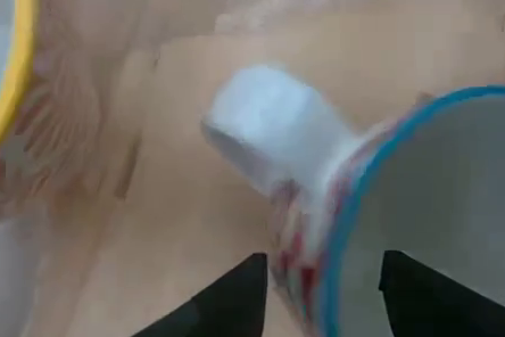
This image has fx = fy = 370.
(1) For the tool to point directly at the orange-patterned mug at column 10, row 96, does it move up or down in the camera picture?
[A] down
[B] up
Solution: B
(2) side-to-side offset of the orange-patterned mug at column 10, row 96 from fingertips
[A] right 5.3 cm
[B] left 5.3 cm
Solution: B
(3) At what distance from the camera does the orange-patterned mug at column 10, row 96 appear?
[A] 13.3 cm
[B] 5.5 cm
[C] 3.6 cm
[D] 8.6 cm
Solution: B
